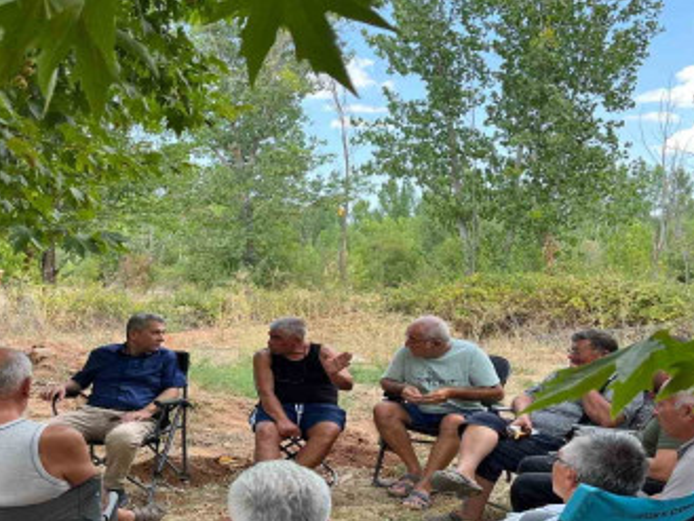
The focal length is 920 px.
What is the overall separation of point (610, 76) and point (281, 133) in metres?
9.30

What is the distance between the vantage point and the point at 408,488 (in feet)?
18.6

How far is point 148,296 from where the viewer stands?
19.6m

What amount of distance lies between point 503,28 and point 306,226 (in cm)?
1135

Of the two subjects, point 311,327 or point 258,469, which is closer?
point 258,469

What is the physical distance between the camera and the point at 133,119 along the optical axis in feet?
15.7

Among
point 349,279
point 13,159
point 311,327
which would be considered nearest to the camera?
point 13,159

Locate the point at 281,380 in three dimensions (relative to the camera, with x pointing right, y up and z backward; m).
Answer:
(-0.43, -0.78, -5.90)

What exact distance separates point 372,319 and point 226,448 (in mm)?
9194

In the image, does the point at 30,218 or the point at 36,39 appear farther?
the point at 30,218

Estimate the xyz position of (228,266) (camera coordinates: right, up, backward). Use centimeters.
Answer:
(-317, -17, -2432)

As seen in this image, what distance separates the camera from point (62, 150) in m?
5.38

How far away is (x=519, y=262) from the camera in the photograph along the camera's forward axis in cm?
2070

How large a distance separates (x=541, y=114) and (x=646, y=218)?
60.0 feet

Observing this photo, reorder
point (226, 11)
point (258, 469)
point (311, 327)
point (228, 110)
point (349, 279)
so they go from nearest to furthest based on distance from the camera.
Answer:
point (226, 11), point (258, 469), point (228, 110), point (311, 327), point (349, 279)

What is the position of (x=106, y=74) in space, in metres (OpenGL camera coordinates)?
(-0.28, 0.21, -1.04)

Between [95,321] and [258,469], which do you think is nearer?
[258,469]

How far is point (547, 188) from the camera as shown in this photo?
19589mm

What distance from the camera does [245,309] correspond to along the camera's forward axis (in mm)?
17069

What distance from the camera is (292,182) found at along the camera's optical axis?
25487mm

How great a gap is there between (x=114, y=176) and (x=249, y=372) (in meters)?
6.02

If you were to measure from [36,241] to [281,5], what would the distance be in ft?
14.4

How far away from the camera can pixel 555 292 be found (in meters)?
16.1
